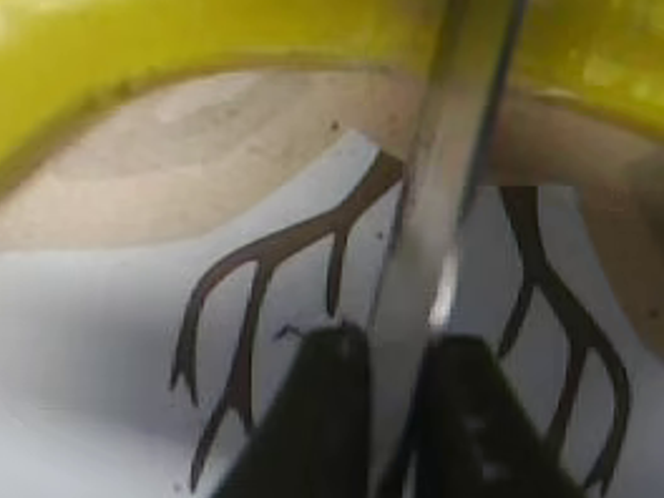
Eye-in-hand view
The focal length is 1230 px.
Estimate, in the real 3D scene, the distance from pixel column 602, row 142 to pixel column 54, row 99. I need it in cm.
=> 7.4
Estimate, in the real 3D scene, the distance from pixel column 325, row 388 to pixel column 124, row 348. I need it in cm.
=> 7.1
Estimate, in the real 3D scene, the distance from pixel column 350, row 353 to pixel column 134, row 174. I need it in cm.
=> 6.2
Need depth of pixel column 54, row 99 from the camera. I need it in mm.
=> 136
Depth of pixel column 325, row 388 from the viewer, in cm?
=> 10.6
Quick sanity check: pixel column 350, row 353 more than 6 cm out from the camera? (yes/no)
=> yes
